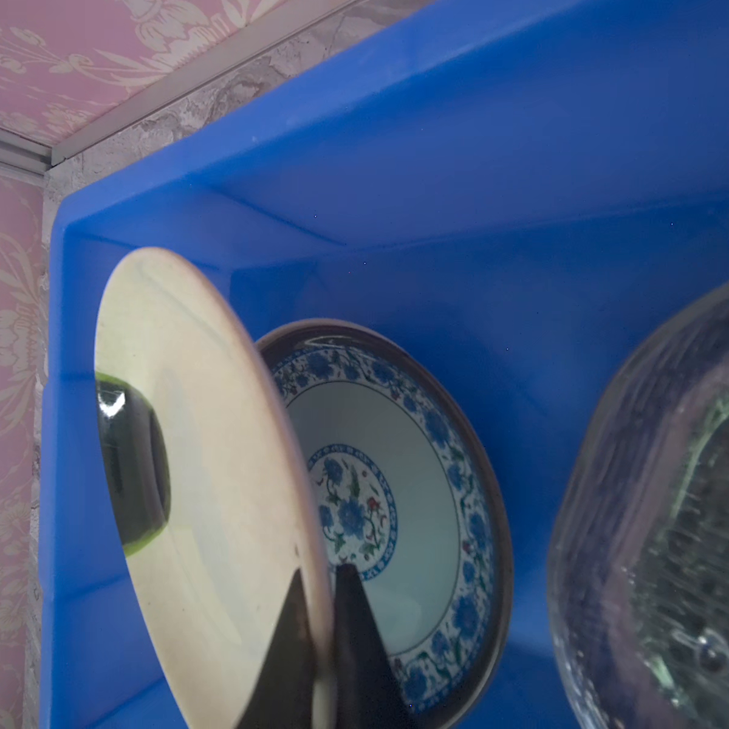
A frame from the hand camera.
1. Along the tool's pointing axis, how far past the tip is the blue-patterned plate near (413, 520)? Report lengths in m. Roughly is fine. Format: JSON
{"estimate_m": 0.05}
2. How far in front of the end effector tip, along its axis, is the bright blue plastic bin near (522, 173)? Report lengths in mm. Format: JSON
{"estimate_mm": 60}
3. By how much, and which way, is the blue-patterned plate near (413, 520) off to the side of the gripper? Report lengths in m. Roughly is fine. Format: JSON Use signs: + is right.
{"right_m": 0.04}
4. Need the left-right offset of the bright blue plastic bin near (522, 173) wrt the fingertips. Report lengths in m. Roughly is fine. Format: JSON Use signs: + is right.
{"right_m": 0.06}
